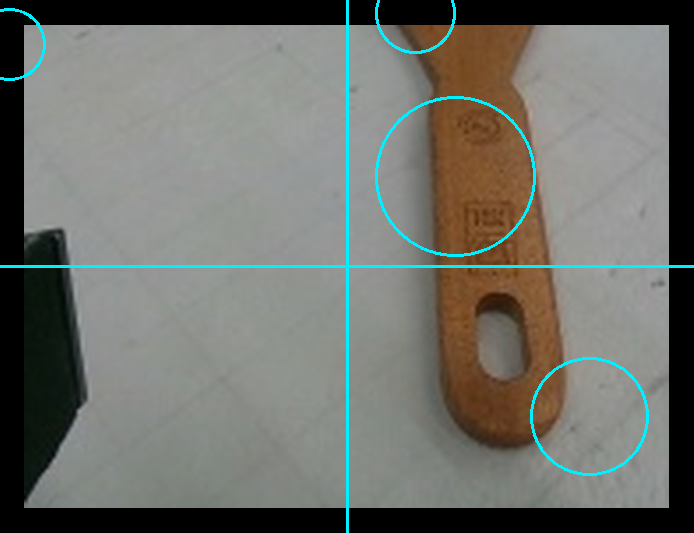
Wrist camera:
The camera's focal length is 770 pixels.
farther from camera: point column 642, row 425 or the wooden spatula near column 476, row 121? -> the wooden spatula near column 476, row 121
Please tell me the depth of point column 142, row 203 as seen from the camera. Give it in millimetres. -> 191 mm
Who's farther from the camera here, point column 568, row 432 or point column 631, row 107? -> point column 631, row 107
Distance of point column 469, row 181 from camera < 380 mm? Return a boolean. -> true
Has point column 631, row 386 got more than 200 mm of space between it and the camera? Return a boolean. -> false
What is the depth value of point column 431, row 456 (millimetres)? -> 152 mm
